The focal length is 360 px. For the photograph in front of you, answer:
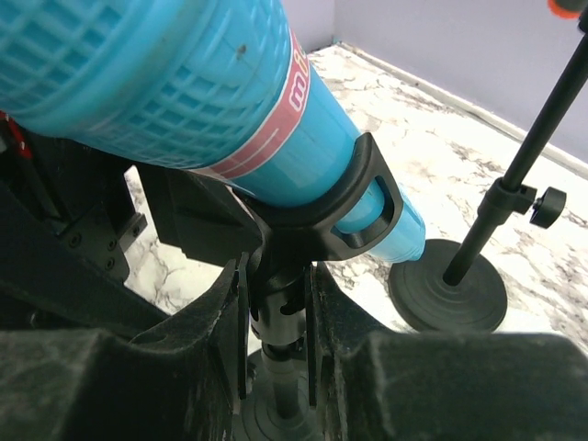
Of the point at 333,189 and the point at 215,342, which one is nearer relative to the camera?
the point at 215,342

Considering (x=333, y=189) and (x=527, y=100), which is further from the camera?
(x=527, y=100)

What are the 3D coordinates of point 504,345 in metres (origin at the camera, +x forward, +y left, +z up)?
(0.034, -0.020, -0.012)

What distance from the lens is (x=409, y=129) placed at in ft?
1.76

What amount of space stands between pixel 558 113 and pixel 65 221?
9.91 inches

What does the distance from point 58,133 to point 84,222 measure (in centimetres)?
9.5

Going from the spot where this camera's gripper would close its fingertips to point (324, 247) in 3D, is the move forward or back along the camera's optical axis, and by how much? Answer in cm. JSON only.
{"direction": "back", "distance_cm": 3.2}

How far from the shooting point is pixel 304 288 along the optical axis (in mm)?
134

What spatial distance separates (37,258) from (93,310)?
0.02 metres

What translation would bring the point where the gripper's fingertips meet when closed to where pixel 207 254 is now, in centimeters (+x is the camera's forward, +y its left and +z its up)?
(3.6, 4.0, 0.4)

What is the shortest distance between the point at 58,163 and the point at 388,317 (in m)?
0.30

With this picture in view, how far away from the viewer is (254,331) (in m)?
0.15

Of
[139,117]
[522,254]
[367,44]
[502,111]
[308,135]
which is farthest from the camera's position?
[367,44]

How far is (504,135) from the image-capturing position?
52.9 centimetres

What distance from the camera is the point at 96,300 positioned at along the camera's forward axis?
0.364 feet

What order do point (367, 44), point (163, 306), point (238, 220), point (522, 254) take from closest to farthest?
point (238, 220) → point (163, 306) → point (522, 254) → point (367, 44)

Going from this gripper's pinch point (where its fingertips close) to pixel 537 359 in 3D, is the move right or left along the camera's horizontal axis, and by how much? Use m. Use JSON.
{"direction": "right", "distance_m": 0.028}

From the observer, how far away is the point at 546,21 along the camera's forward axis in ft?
1.50

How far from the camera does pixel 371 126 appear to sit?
54.3 centimetres

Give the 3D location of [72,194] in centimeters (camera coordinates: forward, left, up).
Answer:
(13.4, 8.5, 1.1)

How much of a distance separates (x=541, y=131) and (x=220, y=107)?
0.22 metres

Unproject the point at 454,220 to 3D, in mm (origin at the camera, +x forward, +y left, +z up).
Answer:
(421, -185, 4)

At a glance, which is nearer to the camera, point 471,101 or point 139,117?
point 139,117

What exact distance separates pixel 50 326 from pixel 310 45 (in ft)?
2.48

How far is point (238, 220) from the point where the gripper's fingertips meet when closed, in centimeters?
3.2

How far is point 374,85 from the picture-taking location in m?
0.62

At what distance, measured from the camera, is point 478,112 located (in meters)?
0.57
